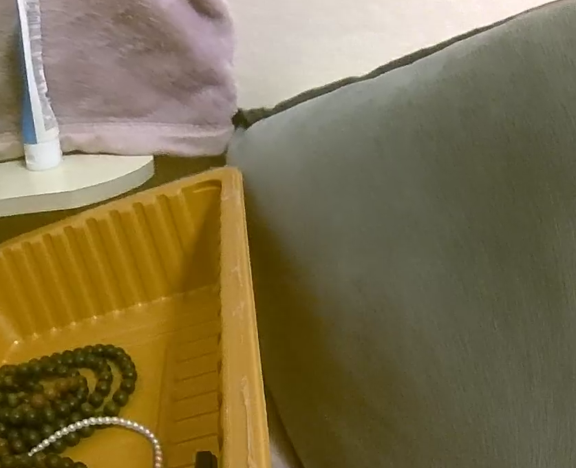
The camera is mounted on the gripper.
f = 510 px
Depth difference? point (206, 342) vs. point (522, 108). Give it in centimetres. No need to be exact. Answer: Approximately 9 cm
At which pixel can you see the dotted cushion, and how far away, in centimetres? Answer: This photo doesn't show any dotted cushion.
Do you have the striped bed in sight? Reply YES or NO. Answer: NO
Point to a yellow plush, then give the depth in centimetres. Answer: I can't tell, because I don't see any yellow plush.
